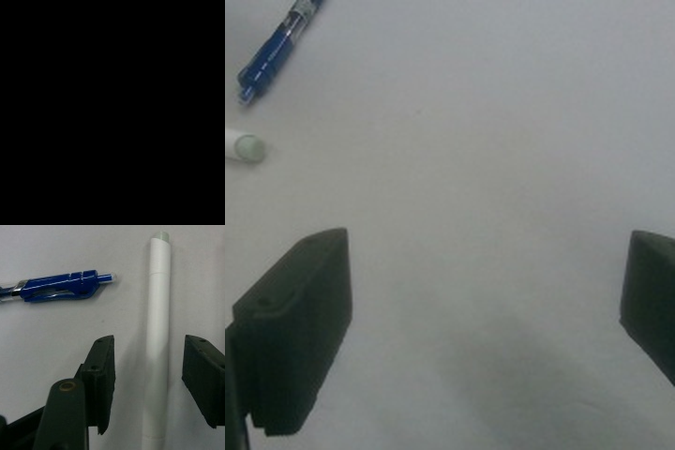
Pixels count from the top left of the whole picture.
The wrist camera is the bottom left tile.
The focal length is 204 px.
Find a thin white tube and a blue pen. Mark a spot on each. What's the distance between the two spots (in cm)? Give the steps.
Thin white tube: at (158, 319), depth ≈ 12.7 cm
Blue pen: at (29, 289), depth ≈ 13.0 cm
Offset across the image ≈ 8.4 cm
Depth offset = 13.0 − 12.7 = 0.3 cm
Total distance = √(offset across the image² + depth offset²) = √(8.4² + 0.3²) = 8.4 cm
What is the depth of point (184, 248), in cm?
13.8
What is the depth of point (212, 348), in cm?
8.5
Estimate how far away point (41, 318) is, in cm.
13.9
